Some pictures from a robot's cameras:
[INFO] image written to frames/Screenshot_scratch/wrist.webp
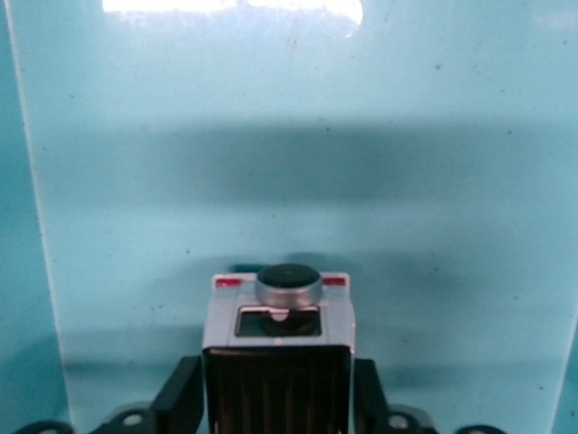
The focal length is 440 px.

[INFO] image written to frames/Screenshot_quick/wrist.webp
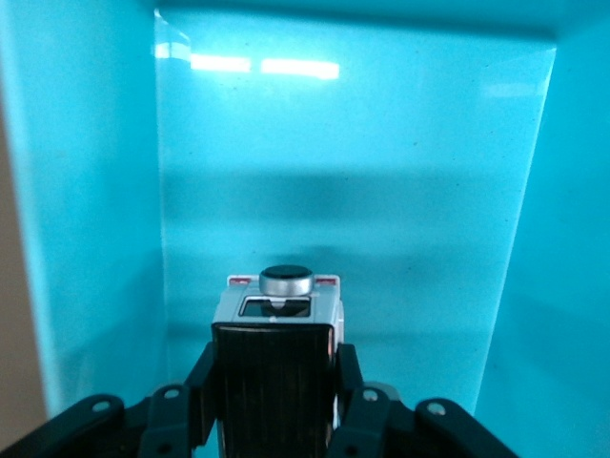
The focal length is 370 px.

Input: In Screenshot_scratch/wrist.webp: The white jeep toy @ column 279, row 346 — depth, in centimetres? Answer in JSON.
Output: {"result_cm": 13.4}
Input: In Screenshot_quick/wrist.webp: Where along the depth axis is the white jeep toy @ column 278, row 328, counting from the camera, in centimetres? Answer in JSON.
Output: {"result_cm": 13.3}
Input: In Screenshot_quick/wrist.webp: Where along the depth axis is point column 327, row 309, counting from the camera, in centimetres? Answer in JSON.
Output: {"result_cm": 14.2}
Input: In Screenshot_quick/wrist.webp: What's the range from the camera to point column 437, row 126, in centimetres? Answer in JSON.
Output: {"result_cm": 21.2}
